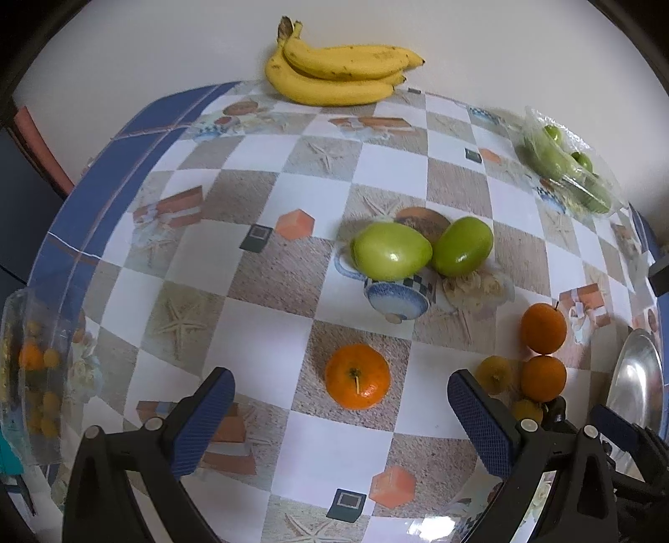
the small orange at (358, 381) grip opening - 3.5 cm
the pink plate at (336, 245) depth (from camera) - No pink plate in view
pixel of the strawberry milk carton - Not found
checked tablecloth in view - Yes
